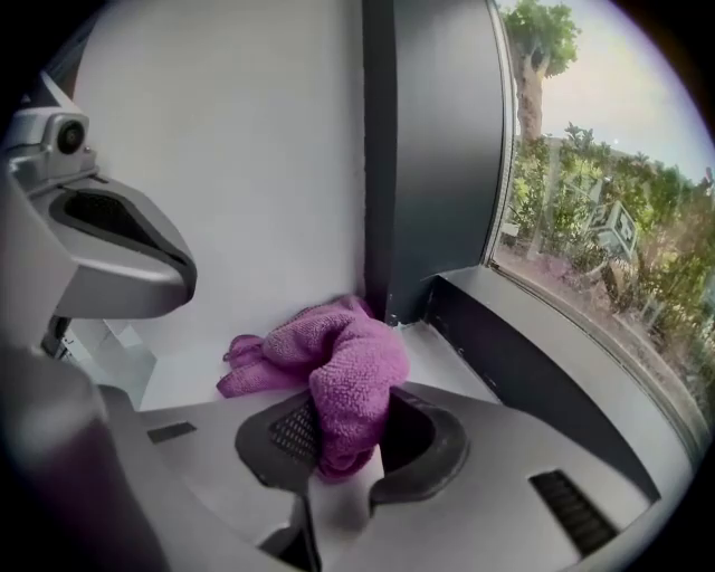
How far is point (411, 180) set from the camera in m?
0.086

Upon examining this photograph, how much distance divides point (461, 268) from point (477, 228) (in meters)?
0.039

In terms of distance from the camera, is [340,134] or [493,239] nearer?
[340,134]

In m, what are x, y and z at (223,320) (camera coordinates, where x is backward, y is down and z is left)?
(-0.131, 0.027, 0.122)

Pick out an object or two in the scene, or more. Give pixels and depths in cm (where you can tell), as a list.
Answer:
- cloth (336, 359)
- white ledge (447, 356): 12.4 cm

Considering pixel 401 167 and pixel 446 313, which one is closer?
pixel 401 167

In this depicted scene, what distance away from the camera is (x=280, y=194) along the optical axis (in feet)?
0.336

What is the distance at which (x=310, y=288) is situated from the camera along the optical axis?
14.8 centimetres

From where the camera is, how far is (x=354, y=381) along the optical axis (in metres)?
0.061

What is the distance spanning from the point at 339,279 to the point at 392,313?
0.185 feet

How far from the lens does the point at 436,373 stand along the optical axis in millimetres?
114

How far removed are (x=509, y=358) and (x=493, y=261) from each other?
0.365 ft

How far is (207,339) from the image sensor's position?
132 mm

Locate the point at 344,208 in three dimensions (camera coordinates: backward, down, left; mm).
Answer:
(-122, -63, 10)

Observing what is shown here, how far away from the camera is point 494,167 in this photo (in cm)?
9.8

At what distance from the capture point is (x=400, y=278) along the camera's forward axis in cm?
12.2

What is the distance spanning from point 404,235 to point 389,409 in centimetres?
9.8

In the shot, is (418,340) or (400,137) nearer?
(400,137)
